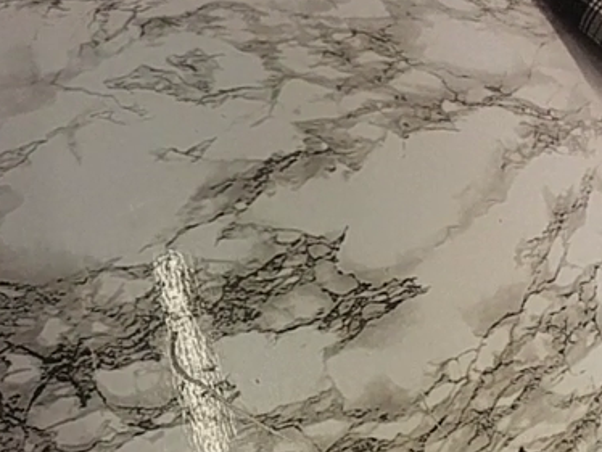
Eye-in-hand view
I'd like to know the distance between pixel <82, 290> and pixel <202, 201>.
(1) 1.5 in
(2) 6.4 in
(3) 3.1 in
(3)

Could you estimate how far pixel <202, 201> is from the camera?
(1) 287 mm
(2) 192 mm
(1)

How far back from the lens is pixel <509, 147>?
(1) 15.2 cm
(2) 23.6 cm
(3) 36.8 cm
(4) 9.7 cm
(3)

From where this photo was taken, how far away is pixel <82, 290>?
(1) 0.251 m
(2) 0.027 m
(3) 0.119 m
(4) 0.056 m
(1)

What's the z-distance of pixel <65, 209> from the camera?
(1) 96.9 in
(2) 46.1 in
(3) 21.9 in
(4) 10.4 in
(4)

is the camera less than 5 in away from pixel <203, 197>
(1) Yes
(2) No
(2)

